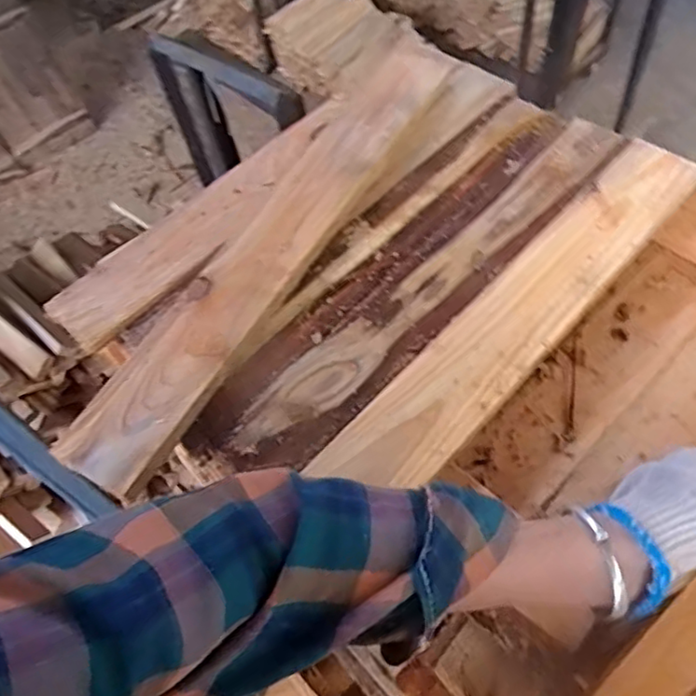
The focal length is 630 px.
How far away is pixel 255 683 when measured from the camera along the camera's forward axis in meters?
0.294

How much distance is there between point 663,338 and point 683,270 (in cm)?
7.8

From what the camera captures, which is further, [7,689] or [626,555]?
[626,555]

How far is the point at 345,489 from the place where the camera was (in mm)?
333

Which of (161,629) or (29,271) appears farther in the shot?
(29,271)

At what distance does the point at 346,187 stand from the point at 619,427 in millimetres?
313

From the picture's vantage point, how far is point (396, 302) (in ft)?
1.722

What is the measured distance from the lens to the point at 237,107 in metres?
1.412

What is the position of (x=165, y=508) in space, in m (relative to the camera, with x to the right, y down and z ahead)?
(-0.084, 0.074, 0.290)

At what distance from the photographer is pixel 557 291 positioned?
0.515 metres

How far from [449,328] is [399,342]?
41 millimetres

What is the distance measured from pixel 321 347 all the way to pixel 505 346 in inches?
5.71

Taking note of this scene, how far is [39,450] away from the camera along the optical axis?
1181 millimetres

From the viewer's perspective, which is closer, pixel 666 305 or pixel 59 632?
pixel 59 632

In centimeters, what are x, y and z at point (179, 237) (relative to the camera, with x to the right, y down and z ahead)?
(-15.7, -10.3, 58.9)

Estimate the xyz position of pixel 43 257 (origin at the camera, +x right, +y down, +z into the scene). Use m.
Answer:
(-0.755, -0.223, 1.562)

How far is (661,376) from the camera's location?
1.676 ft

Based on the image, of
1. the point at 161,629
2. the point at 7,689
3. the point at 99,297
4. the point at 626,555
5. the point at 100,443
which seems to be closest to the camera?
the point at 7,689

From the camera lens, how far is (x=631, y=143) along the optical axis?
60.7 cm

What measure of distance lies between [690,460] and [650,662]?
11.9cm

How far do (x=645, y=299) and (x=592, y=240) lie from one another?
7.2cm

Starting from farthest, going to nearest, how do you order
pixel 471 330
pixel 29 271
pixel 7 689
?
1. pixel 29 271
2. pixel 471 330
3. pixel 7 689

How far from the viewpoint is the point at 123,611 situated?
24.0 centimetres
